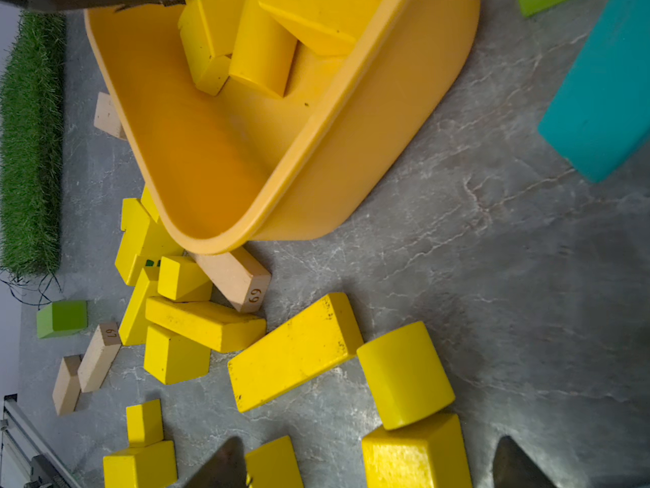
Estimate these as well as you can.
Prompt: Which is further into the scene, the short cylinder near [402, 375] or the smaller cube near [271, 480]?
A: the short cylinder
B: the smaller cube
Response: B: the smaller cube

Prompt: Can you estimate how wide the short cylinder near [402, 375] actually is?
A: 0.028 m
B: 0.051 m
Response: A: 0.028 m

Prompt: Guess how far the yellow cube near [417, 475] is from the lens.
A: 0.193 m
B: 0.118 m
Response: B: 0.118 m

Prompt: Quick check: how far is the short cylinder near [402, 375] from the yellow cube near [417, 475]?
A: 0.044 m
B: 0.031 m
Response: B: 0.031 m

